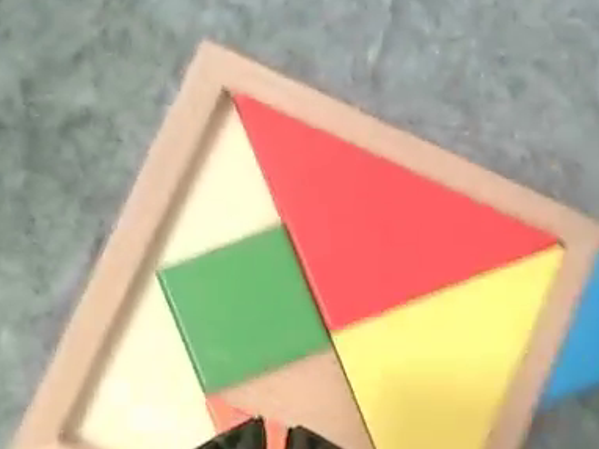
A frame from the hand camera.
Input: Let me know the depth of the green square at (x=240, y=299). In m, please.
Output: 0.184 metres.
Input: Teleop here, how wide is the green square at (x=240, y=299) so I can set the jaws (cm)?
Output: 3.5 centimetres.
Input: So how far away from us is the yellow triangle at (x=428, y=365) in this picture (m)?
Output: 0.188 metres.
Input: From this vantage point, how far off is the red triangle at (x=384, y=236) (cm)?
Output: 18.9 centimetres.
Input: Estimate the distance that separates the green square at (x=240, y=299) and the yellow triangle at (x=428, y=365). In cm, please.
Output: 5.2 centimetres.
